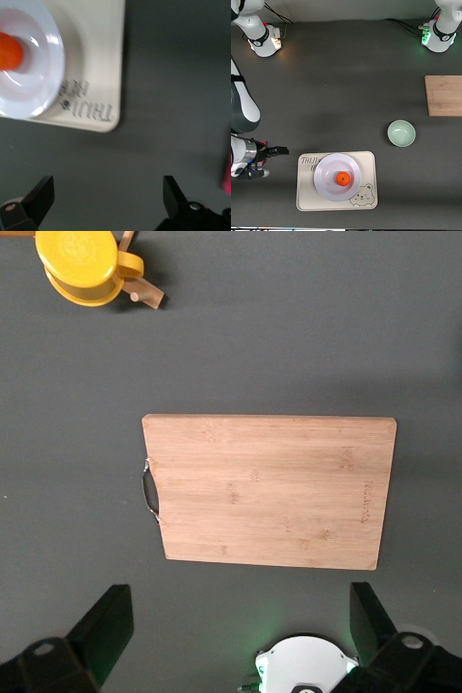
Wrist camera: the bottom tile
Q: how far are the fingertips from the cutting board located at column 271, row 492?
Approximately 14.2in.

